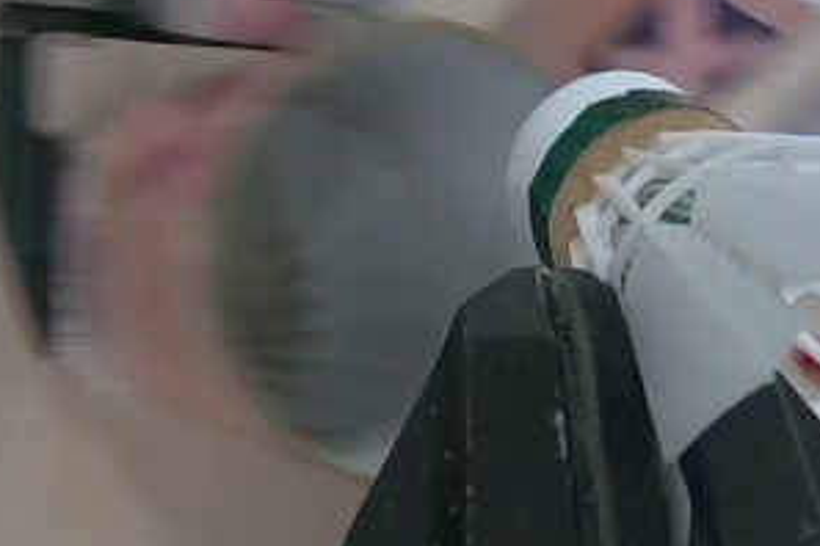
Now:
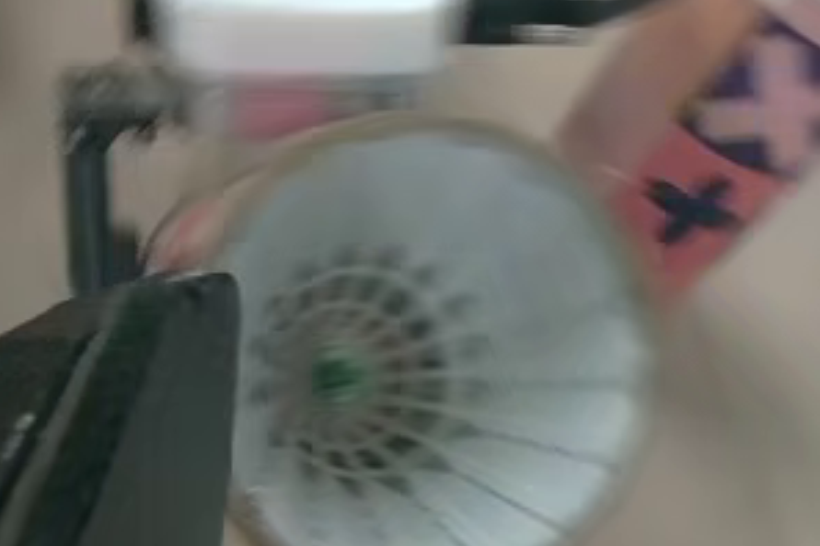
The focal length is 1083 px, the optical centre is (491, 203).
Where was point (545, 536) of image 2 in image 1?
hidden
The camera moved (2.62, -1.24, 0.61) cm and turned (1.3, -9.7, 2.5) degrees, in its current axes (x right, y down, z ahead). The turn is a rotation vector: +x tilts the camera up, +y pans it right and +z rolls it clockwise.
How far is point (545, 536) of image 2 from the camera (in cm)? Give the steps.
Match in image 1: hidden, so can't triangulate
Estimated depth ≈ 16.1 cm
